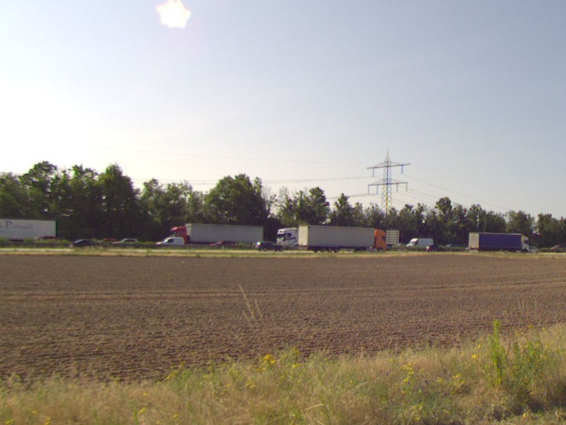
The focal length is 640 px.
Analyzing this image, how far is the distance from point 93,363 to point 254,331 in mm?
4743

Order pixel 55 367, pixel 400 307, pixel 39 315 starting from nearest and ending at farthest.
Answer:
pixel 55 367 < pixel 39 315 < pixel 400 307

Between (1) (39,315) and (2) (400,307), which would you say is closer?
(1) (39,315)

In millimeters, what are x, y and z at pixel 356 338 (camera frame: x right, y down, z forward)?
(1546, 2535, 13153)

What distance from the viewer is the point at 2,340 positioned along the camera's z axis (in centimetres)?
1207

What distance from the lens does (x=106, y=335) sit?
511 inches

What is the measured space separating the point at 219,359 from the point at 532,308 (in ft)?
50.2

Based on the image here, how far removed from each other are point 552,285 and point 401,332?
25.4 meters

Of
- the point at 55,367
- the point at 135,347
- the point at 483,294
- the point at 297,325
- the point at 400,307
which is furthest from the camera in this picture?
the point at 483,294

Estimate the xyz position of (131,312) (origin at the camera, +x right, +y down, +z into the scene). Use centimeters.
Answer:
(-399, 261, 1781)

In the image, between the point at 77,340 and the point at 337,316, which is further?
the point at 337,316

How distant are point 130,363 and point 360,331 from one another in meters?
6.09

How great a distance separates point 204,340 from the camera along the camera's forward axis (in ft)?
40.7

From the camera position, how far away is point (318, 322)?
53.0 feet

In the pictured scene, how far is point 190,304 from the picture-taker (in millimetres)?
21109

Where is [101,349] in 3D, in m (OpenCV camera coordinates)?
(-3.02, 2.24, 11.28)

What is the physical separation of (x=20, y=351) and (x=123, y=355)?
63.8 inches

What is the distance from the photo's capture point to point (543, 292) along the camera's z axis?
30445 millimetres

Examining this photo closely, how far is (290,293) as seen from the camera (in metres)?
28.2

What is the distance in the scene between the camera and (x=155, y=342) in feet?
39.9

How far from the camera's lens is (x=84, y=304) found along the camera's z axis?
20239mm

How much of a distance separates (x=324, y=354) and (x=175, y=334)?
3584mm

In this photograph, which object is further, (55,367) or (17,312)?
(17,312)
